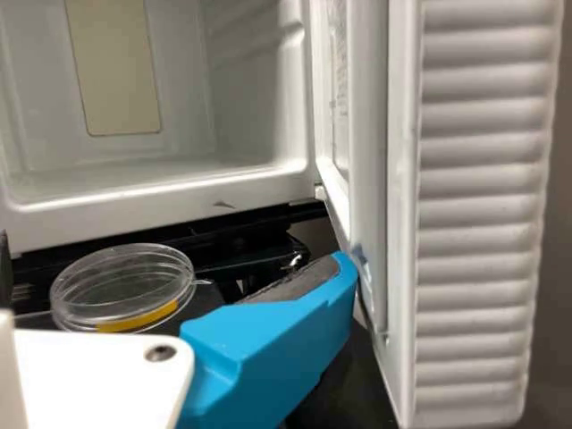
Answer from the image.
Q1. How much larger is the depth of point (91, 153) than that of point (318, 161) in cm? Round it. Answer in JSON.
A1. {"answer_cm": 19}

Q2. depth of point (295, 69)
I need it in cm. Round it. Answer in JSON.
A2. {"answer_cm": 41}

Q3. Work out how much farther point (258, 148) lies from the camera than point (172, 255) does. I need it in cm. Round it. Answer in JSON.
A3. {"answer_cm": 20}

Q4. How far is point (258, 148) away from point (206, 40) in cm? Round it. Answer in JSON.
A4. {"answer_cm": 21}

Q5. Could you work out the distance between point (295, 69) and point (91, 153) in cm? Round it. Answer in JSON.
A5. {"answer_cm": 33}

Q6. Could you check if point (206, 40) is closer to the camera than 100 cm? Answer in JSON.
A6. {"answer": true}

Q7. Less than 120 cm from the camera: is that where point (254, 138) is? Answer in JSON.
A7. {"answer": true}

